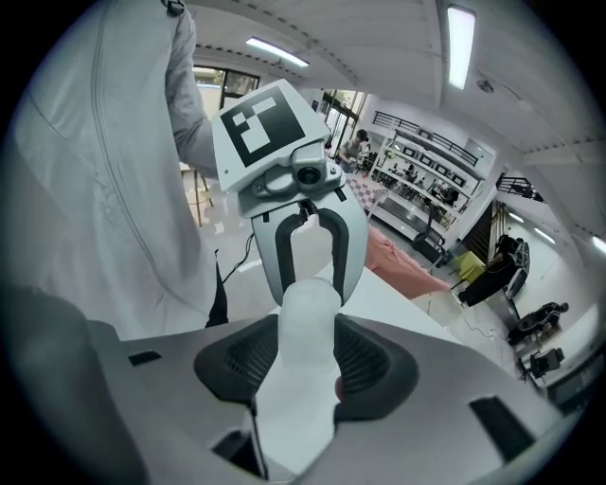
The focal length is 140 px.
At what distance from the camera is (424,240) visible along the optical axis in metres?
1.712

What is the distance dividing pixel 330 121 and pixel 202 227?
7.068 meters

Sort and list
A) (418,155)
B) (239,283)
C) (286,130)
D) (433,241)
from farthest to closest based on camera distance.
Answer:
(418,155)
(433,241)
(239,283)
(286,130)

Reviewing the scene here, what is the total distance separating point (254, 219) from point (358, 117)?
932.2cm

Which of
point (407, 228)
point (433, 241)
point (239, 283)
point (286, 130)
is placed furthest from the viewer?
point (407, 228)

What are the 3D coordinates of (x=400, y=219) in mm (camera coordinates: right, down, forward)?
(2241, -627, 3105)

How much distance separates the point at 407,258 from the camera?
1.935 ft

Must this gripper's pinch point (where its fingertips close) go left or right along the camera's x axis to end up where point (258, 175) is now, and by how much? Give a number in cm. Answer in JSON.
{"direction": "left", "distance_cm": 3.9}

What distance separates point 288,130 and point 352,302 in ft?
1.549

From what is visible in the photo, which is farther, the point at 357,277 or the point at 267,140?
the point at 357,277

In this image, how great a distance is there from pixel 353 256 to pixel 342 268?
0.017 meters

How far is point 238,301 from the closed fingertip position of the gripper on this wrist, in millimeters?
1414

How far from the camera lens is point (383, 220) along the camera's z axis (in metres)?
2.970

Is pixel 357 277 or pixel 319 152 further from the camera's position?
pixel 357 277

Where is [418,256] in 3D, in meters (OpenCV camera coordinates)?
(2.210, 0.220, 2.459)

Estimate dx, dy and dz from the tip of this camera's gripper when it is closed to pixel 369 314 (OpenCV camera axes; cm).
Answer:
(20.9, 17.0, 31.3)

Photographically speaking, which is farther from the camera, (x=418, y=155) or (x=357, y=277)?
(x=418, y=155)

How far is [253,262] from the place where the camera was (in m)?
1.586

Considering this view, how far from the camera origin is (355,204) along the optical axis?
0.439 feet

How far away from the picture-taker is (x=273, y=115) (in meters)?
0.094

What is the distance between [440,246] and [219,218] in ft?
10.899

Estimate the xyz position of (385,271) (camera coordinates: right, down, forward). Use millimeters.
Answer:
(390, 130, 659)

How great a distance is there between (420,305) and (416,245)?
84.7cm

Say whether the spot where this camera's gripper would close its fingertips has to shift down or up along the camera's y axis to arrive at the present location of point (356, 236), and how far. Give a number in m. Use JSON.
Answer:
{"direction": "up", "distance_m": 0.062}

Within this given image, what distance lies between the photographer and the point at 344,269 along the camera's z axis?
0.457 feet

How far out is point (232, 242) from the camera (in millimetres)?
1767

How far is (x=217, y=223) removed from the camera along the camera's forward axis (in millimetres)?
1965
